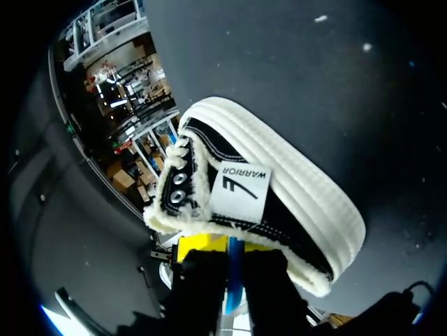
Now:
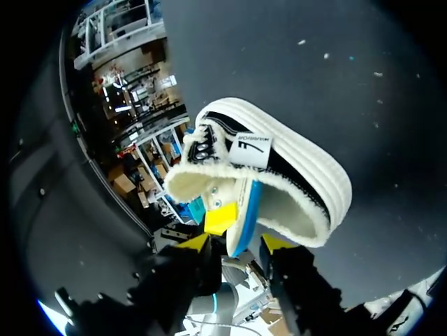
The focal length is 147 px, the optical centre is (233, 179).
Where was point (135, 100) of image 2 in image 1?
[131, 93]
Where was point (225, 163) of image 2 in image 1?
[204, 218]
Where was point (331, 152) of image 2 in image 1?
[351, 195]
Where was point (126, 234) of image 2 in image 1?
[129, 229]
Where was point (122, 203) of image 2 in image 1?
[123, 198]
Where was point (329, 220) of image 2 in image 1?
[332, 280]
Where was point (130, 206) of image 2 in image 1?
[131, 200]
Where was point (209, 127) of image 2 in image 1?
[190, 141]
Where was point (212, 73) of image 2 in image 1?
[195, 68]
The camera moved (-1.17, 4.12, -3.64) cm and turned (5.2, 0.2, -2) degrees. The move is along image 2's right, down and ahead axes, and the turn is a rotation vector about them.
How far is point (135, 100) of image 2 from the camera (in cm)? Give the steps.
In image 1: (131, 93)
Lens distortion: too large to triangulate
Depth by eye ≈ 332.6 cm
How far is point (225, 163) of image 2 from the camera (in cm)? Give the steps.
In image 1: (204, 218)
Lens distortion: small
With the camera's turn undone = (204, 218) rotated by (-5.2, -0.2, 2) degrees = (201, 232)
Parallax in y = 232 − 163 = 69 px
Pixels from centre = 232 − 179 = 53 px
Depth = (focal length × move down − pixels from centre × move ahead) ÷ parallax = (147 × 4.12 − 53 × (-3.64)) ÷ 69 = (605.64 − (-192.92)) ÷ 69 = 798.56 ÷ 69 = 11.6 cm
